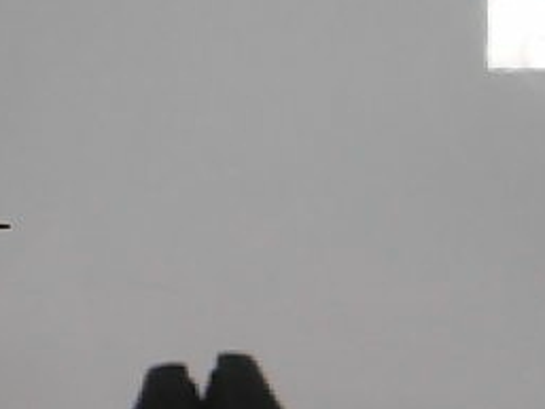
In this image, the depth of pixel x=401, y=310 is roughly 306 mm.
Pixel x=24, y=380 lies at roughly 341 mm from the camera.
From the lens, pixel x=51, y=272 is about 351 mm away.
The range from the camera to pixel x=401, y=11 is 337 mm.
Pixel x=143, y=321 and pixel x=34, y=107 sit about 97 mm from each other.
